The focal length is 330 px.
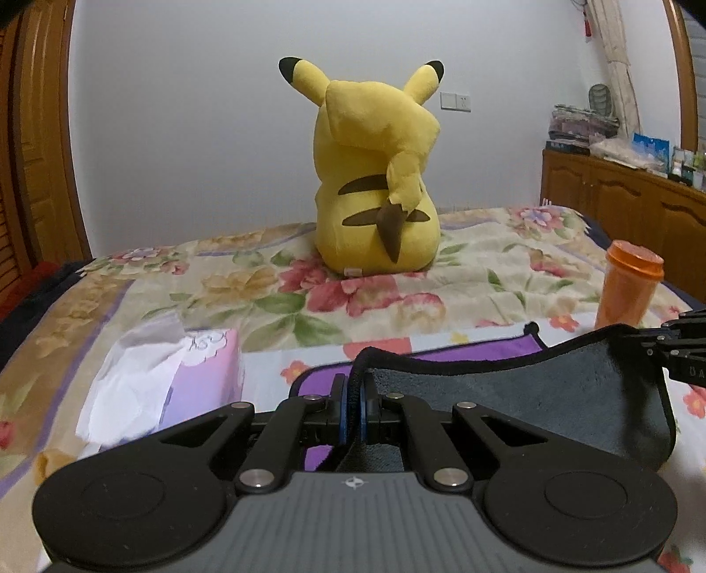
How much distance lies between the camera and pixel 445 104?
4.404 feet

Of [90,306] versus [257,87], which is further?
[257,87]

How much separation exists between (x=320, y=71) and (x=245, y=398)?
0.618 meters

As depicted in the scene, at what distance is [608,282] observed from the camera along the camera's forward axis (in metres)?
0.301

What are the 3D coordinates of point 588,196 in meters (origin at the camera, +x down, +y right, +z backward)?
(-0.543, 1.149, -1.269)

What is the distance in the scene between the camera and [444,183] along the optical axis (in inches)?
60.73

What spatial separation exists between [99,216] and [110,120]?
0.495m

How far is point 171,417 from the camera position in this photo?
7.46 inches

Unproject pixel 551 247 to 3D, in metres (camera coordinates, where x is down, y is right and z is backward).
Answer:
(-0.146, 0.483, -0.707)

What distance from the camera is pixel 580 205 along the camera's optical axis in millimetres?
1340

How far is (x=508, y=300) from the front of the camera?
480 mm

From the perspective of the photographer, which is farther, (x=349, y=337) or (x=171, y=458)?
(x=349, y=337)

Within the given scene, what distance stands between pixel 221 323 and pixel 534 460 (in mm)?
455

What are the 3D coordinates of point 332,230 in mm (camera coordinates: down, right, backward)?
(-126, -41, -544)

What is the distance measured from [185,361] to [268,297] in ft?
0.881

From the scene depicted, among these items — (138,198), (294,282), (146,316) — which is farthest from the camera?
(138,198)

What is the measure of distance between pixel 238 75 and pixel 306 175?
1.918ft

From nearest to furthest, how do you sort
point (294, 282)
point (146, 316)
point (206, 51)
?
point (146, 316) < point (294, 282) < point (206, 51)

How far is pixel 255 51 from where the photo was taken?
107.5cm

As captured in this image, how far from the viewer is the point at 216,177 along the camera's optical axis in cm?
132.3

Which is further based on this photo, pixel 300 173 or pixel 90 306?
pixel 300 173

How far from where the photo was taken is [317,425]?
0.094m

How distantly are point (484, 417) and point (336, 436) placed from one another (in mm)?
45
